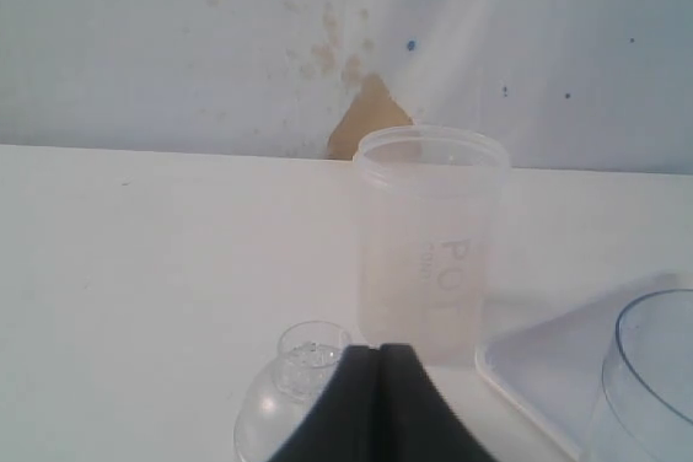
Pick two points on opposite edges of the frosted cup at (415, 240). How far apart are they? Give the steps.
Actual size ≈ 8.1 cm
Edges: (359, 231), (486, 253)
Size in pixels = √((486 - 359)² + (253 - 231)²) = 129 px
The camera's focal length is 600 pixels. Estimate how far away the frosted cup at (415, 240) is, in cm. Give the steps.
Distance = focal length × actual size / size in pixels = 600 × 8.1 / 129 = 37.7 cm
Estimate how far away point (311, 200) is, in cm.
60.0
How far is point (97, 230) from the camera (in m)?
0.53
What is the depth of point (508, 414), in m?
0.37
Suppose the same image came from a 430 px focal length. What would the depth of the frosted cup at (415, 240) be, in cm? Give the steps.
Distance = focal length × actual size / size in pixels = 430 × 8.1 / 129 = 27.0 cm
